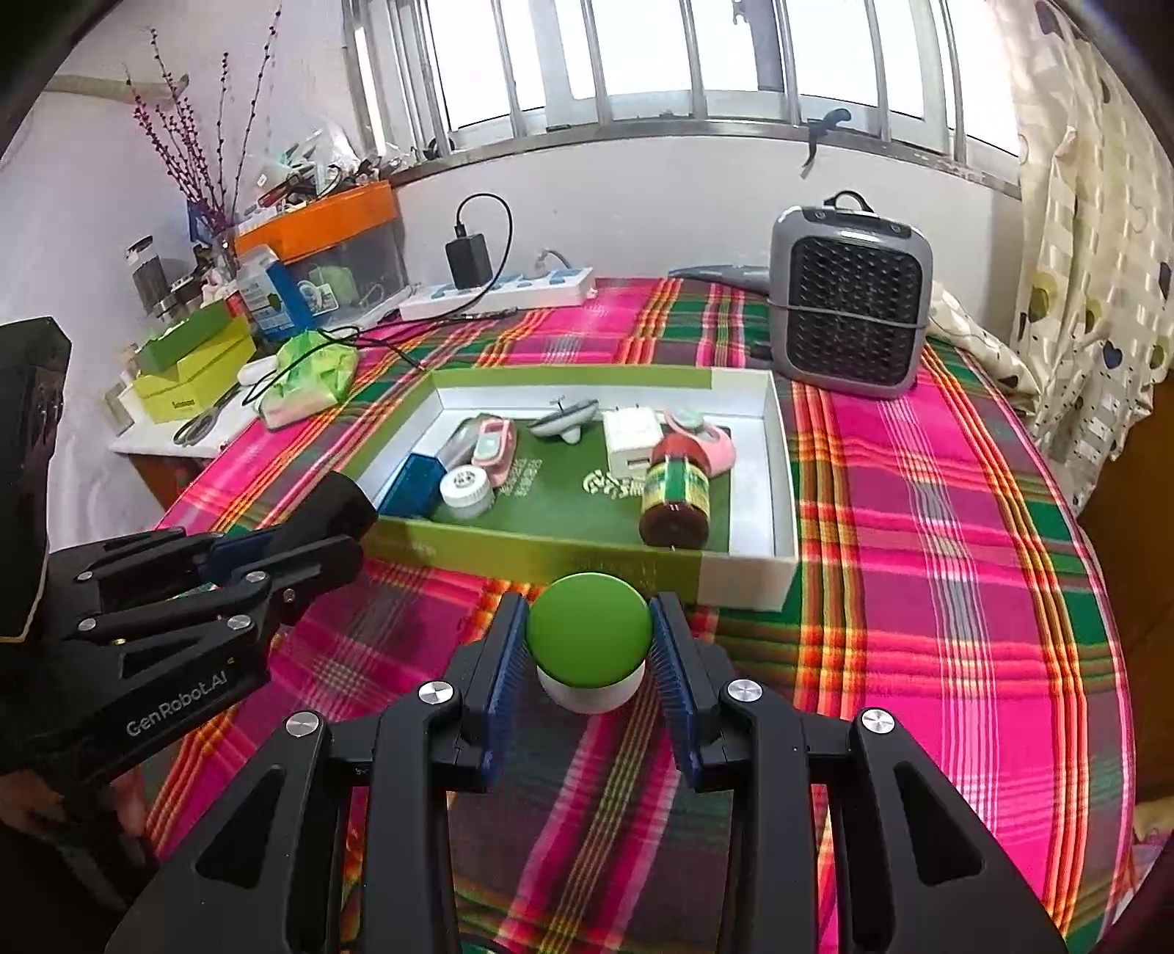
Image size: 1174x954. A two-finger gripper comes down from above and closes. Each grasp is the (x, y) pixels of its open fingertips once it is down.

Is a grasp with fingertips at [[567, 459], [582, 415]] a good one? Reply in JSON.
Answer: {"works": true}

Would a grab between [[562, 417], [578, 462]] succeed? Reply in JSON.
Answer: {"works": true}

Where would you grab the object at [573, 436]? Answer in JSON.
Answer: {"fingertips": [[534, 459], [603, 417]]}

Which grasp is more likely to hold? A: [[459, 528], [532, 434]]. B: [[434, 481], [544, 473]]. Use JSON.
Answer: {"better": "A", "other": "blocked"}

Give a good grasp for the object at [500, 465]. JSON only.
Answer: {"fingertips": [[464, 528], [525, 433]]}

